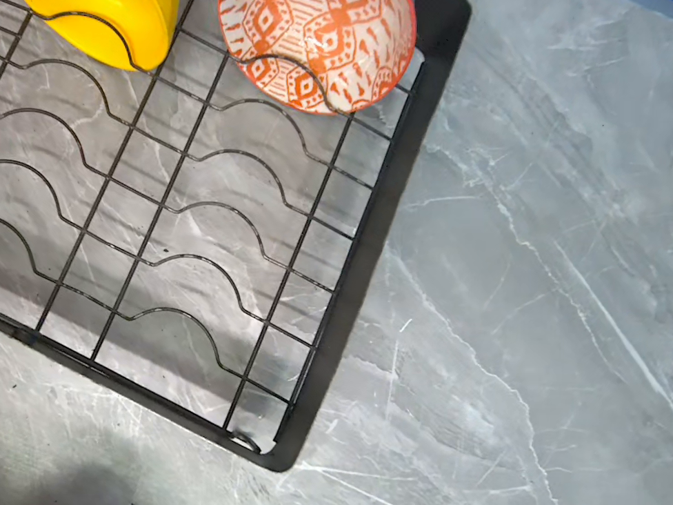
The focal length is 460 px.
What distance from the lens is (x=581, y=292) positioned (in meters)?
0.399

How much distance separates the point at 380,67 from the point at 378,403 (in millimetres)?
203

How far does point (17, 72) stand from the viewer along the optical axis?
0.282m

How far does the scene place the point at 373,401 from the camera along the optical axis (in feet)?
1.081

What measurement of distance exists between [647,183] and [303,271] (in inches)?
10.78

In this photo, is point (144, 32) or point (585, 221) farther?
point (585, 221)

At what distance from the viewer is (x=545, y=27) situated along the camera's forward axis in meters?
0.434

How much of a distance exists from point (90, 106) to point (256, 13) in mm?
124

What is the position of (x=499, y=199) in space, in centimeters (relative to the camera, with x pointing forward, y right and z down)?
(39.1, 10.9, -3.3)

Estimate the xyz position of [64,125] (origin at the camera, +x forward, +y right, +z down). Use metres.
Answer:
(0.278, -0.177, -0.080)

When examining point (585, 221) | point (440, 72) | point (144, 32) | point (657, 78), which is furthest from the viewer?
point (657, 78)

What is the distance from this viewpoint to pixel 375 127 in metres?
0.365

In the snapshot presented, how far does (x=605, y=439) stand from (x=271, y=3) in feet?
1.189

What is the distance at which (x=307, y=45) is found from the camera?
33.8 cm

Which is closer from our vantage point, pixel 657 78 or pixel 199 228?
pixel 199 228

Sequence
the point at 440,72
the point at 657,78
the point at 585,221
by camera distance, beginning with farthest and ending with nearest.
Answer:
the point at 657,78 → the point at 585,221 → the point at 440,72

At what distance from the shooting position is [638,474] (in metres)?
0.386

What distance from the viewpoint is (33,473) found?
243mm

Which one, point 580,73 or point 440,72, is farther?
point 580,73

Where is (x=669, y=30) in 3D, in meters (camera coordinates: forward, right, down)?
(0.471, 0.244, -0.157)

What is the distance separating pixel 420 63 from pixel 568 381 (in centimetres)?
23.8

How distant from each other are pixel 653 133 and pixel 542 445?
0.788ft

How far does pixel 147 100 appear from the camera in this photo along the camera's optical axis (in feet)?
0.993
